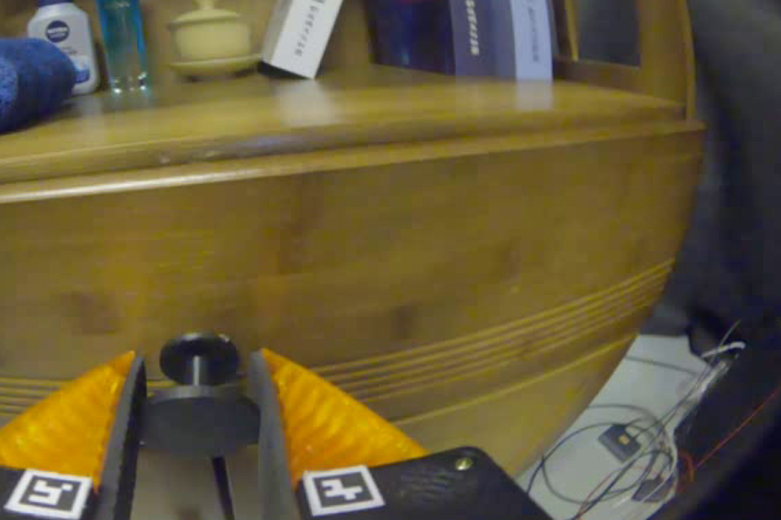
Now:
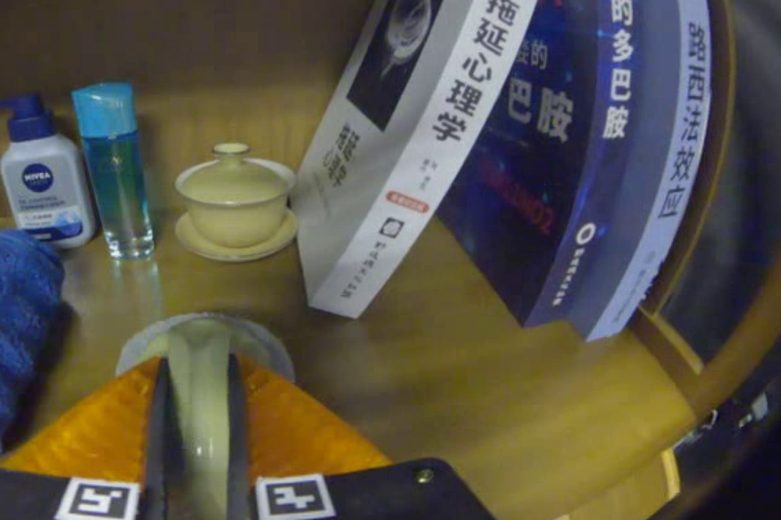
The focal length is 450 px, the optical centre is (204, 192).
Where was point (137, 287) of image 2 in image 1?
[132, 100]
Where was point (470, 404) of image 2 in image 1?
[412, 86]
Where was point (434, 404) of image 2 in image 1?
[380, 86]
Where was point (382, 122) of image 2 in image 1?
out of view
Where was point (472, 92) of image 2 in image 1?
out of view
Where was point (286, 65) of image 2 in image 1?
out of view
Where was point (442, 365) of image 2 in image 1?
[384, 81]
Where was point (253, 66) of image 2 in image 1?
out of view
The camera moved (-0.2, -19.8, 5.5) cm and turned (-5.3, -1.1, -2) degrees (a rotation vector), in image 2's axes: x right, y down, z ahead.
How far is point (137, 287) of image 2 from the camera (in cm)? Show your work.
In image 1: (132, 100)
Lens distortion: too large to triangulate
Depth by eye ≈ 28.9 cm
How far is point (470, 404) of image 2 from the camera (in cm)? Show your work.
In image 1: (412, 86)
Lens distortion: too large to triangulate
Depth by eye ≈ 16.2 cm
